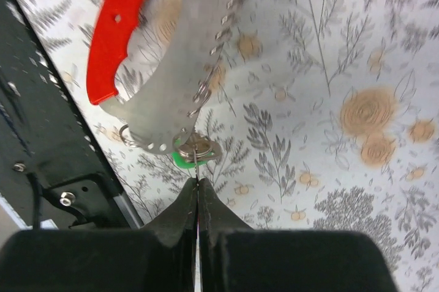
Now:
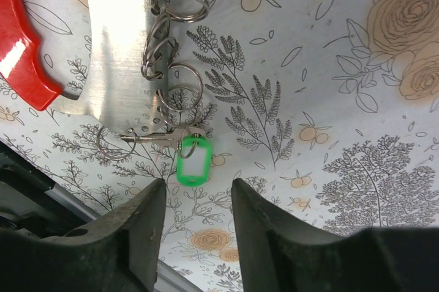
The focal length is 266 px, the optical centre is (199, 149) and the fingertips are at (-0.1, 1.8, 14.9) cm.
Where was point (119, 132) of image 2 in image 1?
[183, 156]
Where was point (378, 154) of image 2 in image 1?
[351, 200]
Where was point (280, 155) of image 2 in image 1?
[286, 192]
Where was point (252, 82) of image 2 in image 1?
[274, 138]
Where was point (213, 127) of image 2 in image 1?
[246, 165]
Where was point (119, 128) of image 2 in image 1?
[182, 152]
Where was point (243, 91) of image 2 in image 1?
[269, 144]
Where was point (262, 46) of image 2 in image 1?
[283, 119]
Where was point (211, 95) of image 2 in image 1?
[249, 143]
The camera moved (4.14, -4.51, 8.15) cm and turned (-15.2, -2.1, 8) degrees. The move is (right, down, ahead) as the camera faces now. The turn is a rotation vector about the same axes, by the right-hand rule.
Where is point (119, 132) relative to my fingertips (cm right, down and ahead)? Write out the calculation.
Same point in image 1: (183, 156)
Lens distortion: small
With the camera's turn undone = (183, 156) rotated by (15.2, 2.1, -8) degrees = (189, 86)
Parallax in x = 189 - 119 = 70 px
Pixels from centre = 189 - 199 = -10 px
Depth = (focal length * move right - pixels from centre * move ahead) / parallax = (266 * 4.14 - (-10) * 8.15) / 70 = (1101.24 - (-81.5)) / 70 = 1182.74 / 70 = 16.9 cm
Right of the camera = (x - centre x) * depth / focal length = (119 - 199) * 16.9 / 266 = -5.1 cm
Down from the camera = (y - centre y) * depth / focal length = (132 - 149) * 16.9 / 266 = -1.1 cm
Offset = (right, down, depth) - fingertips = (-5.1, -1.1, 16.9) - (-0.1, 1.8, 14.9) = (-5.0, -2.9, 2.0) cm
Between the fingers? no
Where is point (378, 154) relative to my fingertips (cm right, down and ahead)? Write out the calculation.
Same point in image 1: (351, 200)
Lens distortion: small
With the camera's turn undone = (351, 200) rotated by (15.2, 2.1, -8) degrees = (364, 107)
Parallax in y = 107 - 154 = -47 px
Pixels from centre = 107 - 149 = -42 px
Depth = (focal length * move down - pixels from centre * move ahead) / parallax = (266 * (-4.51) - (-42) * 8.15) / (-47) = (-1199.66 - (-342.3)) / (-47) = -857.36 / (-47) = 18.2 cm
Right of the camera: about 12.4 cm
Down from the camera: about 0.3 cm
Offset = (right, down, depth) - fingertips = (12.4, 0.3, 18.2) - (-0.1, 1.8, 14.9) = (12.5, -1.5, 3.3) cm
Between the fingers? no
